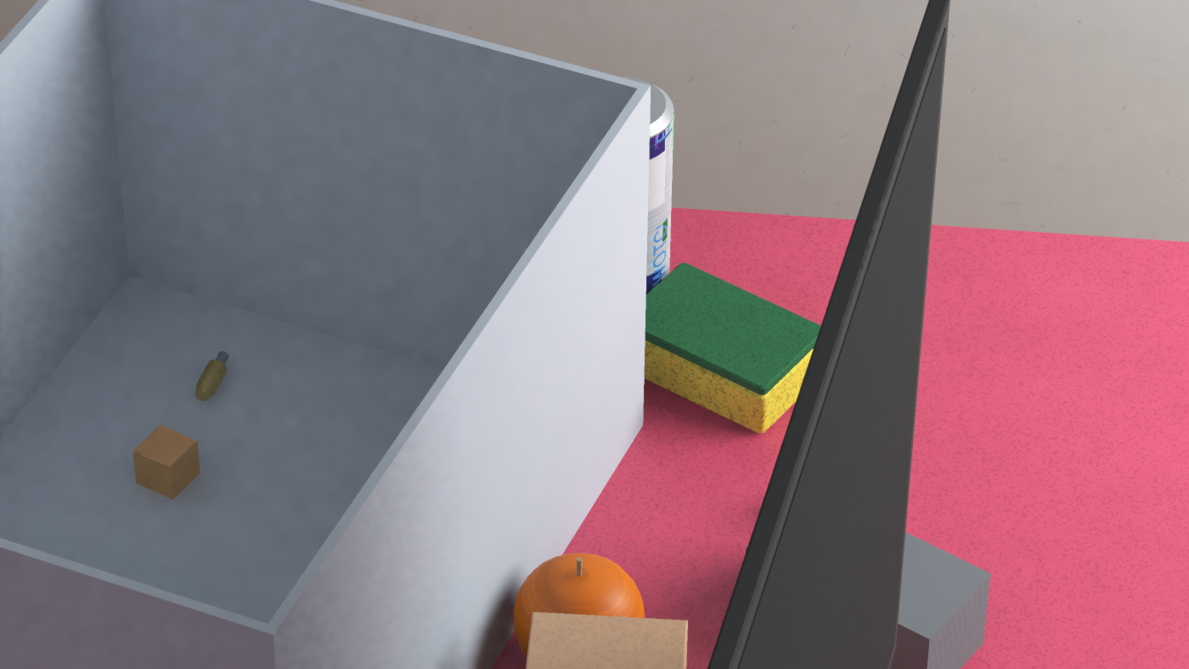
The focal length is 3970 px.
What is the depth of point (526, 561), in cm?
191.6
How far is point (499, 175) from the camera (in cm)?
196.6
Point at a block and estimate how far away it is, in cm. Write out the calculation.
Position in the image: (166, 462)
Endpoints: (136, 448), (196, 475)
Size in pixels = sqrt((196 - 136)**2 + (475 - 448)**2) = 66 px
True size ~ 3.4 cm
Depth = focal length * true size / size in pixels = 3970 * 3.4 / 66 = 204.5 cm
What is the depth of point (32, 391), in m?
2.047
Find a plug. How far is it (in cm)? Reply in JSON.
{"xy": [211, 377], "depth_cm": 204.6}
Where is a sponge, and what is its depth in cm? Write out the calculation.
Position in the image: (725, 347)
Endpoints: (695, 402), (747, 291)
Size in pixels = sqrt((747 - 695)**2 + (402 - 291)**2) = 123 px
True size ~ 6.6 cm
Depth = focal length * true size / size in pixels = 3970 * 6.6 / 123 = 213.0 cm
